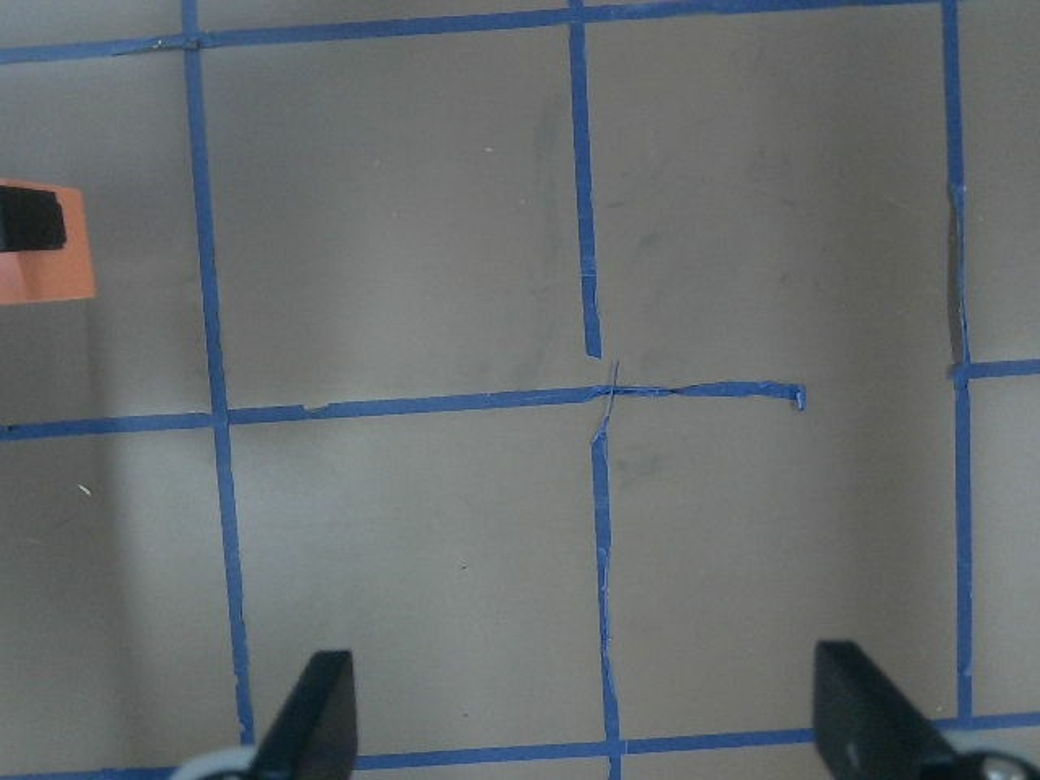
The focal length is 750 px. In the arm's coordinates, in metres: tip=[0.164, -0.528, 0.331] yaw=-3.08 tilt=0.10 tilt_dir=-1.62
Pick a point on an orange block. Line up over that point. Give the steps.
Orange block: pixel (56, 275)
Spot straight below the gripper: (541, 480)
Offset right in the picture ~ -0.245 m
Offset up in the picture ~ 0.123 m
Picture right, in the arm's axes = (cos(yaw), sin(yaw)) = (cos(-3.08), sin(-3.08)) = (-0.998, -0.062)
Picture up, in the arm's axes = (-sin(yaw), cos(yaw)) = (0.062, -0.998)
Move = offset right * picture right + offset up * picture up = -0.245 * (-0.998, -0.062) + 0.123 * (0.062, -0.998) = (0.252, -0.108) m
New position = tip + move = (0.164, -0.528) + (0.252, -0.108) = (0.416, -0.636) m
Length of the move = sqrt(0.252**2 + (-0.108)**2) = 0.274 m
Lined up already (within 0.02 m)? 0.274 >= 0.02, so no
